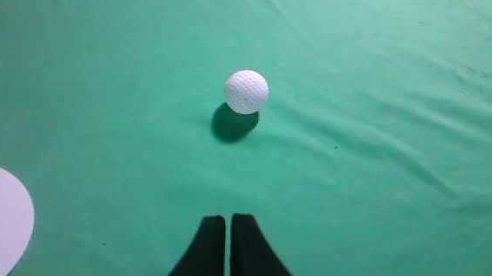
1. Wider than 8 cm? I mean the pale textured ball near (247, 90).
No.
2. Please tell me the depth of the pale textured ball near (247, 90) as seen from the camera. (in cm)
Approx. 36.4 cm.
